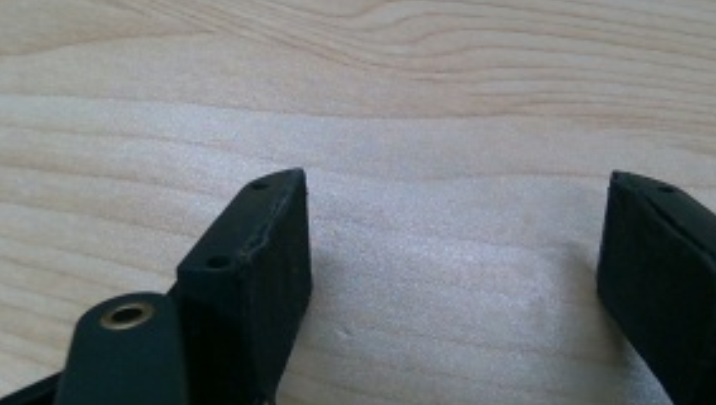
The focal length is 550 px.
Query: In this picture, how far from the camera is pixel (x=611, y=16)?
A. 8.0 cm
B. 2.7 cm
C. 4.6 cm
D. 13.9 cm
Result: D. 13.9 cm
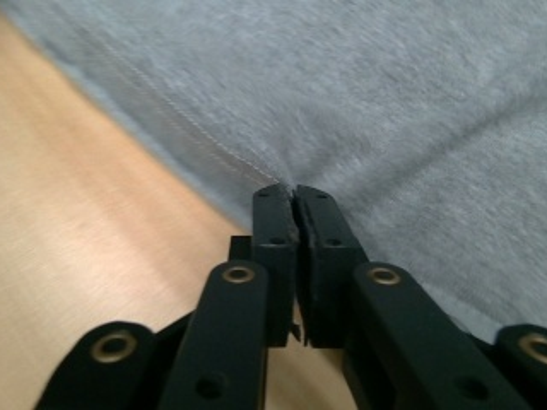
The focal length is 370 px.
Query: In this picture, how far from the camera is pixel (x=31, y=86)?
A. 3.9 cm
B. 7.5 cm
C. 2.0 cm
D. 14.4 cm
Result: D. 14.4 cm
